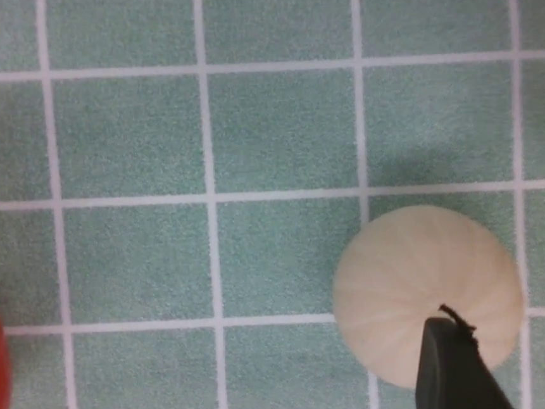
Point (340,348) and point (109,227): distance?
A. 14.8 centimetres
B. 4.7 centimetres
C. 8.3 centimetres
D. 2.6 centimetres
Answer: C
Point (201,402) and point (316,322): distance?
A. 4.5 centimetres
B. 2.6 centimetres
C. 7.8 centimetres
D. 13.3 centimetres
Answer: A
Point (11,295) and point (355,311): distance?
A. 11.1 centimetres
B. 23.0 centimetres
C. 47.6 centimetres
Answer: A
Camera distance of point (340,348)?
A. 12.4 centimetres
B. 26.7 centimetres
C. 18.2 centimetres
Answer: C
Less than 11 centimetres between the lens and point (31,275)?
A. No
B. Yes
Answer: A
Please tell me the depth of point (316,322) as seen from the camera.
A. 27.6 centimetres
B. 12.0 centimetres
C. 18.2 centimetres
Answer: C
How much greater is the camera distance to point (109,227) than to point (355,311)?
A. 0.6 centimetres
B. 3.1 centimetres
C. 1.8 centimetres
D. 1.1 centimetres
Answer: B
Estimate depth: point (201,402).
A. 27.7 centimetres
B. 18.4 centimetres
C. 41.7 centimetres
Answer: B
